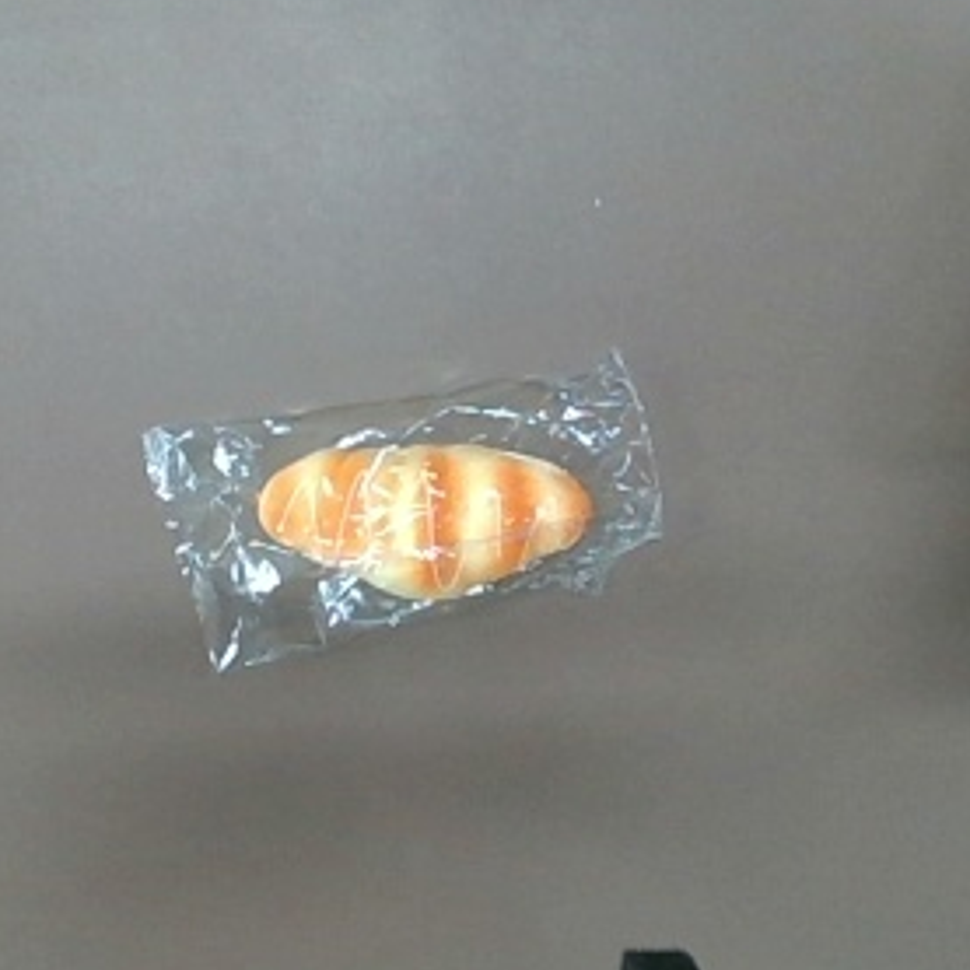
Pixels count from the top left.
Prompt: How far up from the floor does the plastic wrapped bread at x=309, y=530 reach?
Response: about 2.8 centimeters

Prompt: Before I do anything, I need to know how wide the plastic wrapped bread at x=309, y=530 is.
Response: about 8.8 centimeters

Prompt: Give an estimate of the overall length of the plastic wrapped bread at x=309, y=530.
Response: about 19.8 centimeters

